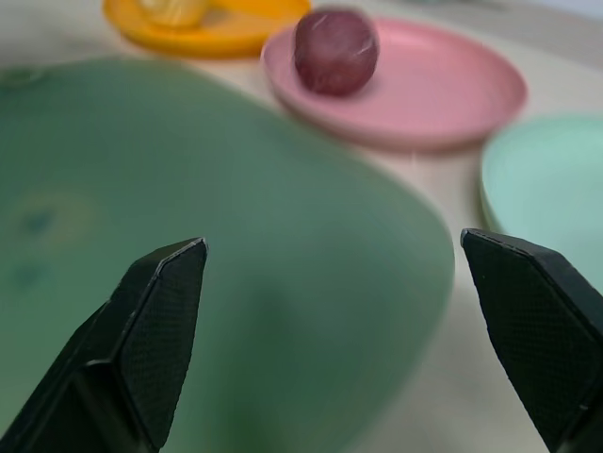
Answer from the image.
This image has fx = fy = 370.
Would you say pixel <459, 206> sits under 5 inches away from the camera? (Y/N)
N.
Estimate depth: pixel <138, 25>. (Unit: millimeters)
Approximately 327 millimeters.
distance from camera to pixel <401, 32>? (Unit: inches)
Approximately 13 inches.
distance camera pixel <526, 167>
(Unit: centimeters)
Approximately 22 centimeters.
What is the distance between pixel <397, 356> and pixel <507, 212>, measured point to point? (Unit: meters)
Approximately 0.11 meters.
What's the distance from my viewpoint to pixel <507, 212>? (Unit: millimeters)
Approximately 196 millimeters.
